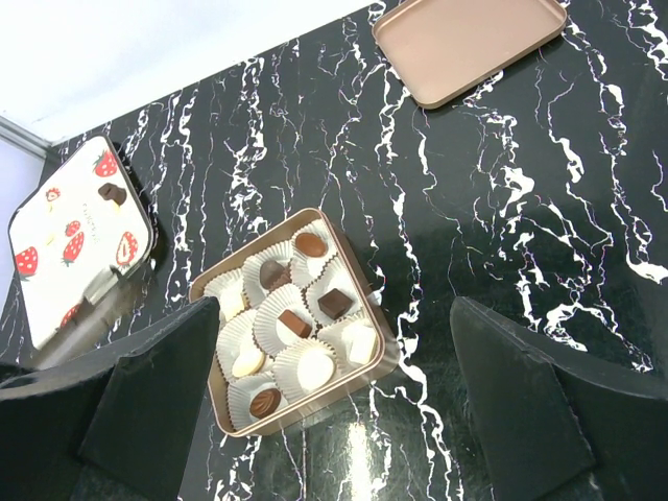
what depth is the white paper cup located at <266, 313> at 45.3 centimeters.
Say the depth of the surface at <235, 426>. 40.8 centimeters.
Roughly how much farther back than the whole box located at <324, 402> is the surface at <25, 208>? 37.3 centimeters.
